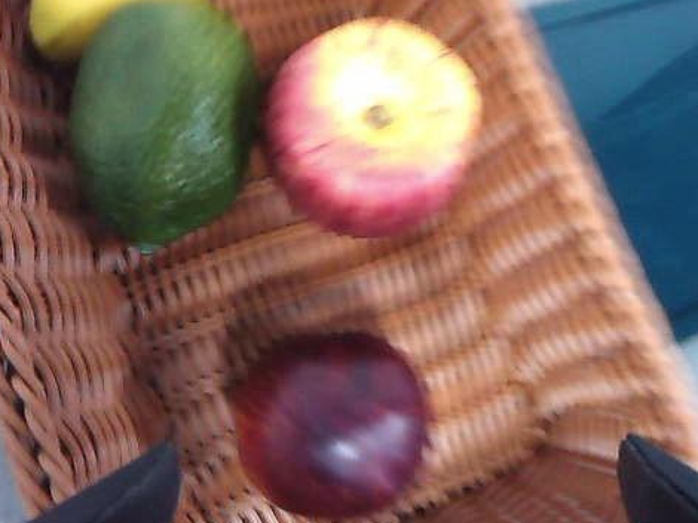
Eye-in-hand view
Input: please estimate depth for the plum
Report lengths in mm.
Output: 192 mm from the camera.
Input: please estimate depth for the wicker basket
Report lengths in mm.
Output: 253 mm from the camera.
Input: please estimate depth for the green fruit
Report lengths in mm.
Output: 206 mm from the camera.
Input: please estimate depth for the red-yellow apple
Report lengths in mm.
Output: 208 mm from the camera.
Input: how far the wicker basket at x=539, y=312 from the plum at x=334, y=421
Report lengths in mm.
Output: Somewhere around 98 mm.
